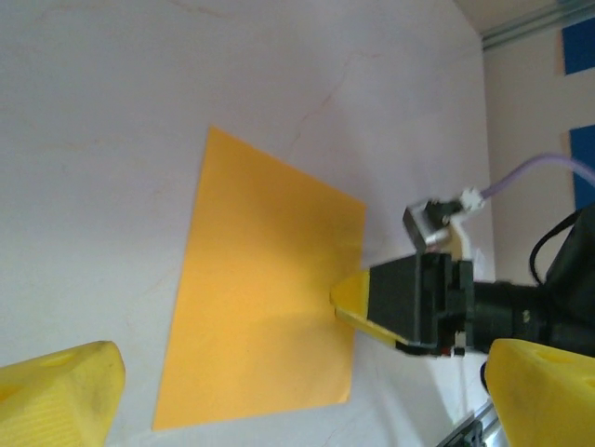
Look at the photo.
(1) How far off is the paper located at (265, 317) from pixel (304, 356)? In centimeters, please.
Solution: Close to 5.8 centimeters.
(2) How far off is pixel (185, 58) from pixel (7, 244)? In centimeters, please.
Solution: Close to 15.5 centimeters.
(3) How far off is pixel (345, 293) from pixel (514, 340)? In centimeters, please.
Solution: Close to 18.3 centimeters.
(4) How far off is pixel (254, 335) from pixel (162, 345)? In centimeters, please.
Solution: Close to 7.2 centimeters.
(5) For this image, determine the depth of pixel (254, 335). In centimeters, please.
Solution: 27.2 centimeters.
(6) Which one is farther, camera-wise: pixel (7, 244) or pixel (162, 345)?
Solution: Pixel (162, 345) sits farther back.
